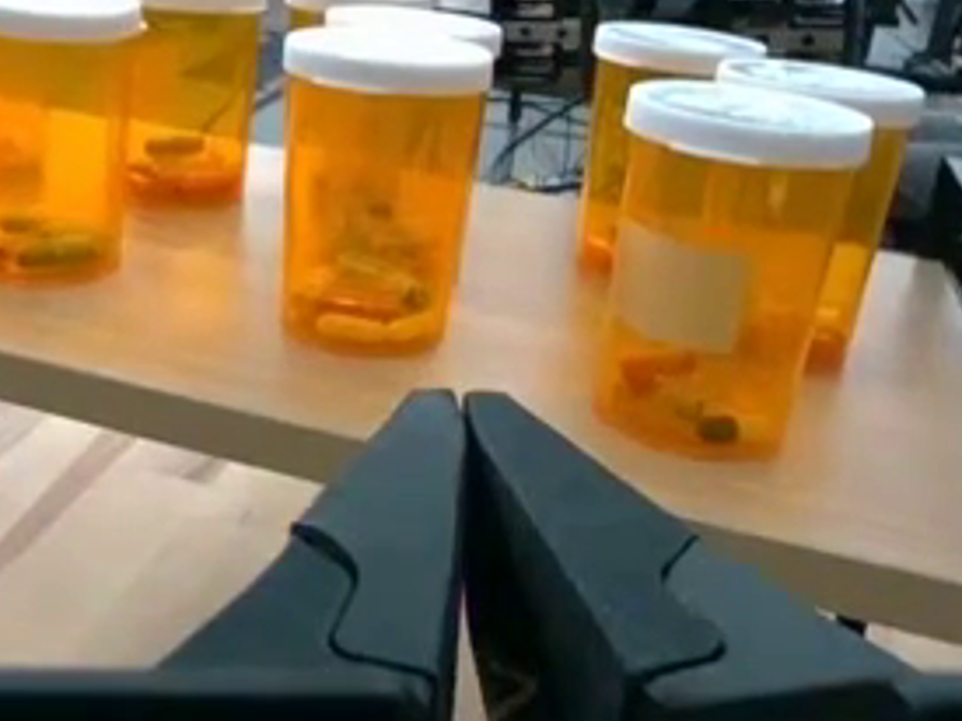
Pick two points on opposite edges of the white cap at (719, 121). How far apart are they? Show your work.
True size ≈ 4.2 cm
Endpoints: (627, 110), (869, 140)
Size in pixels = sqrt((869 - 627)^2 + (140 - 110)^2) = 244 px
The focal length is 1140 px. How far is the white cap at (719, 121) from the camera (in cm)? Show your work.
Distance = focal length * true size / size in pixels = 1140 * 4.2 / 244 = 19.6 cm
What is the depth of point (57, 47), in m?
0.251
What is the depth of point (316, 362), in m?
0.245
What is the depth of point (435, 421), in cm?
9.7
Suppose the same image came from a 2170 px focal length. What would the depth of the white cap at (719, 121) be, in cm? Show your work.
Distance = focal length * true size / size in pixels = 2170 * 4.2 / 244 = 37.4 cm
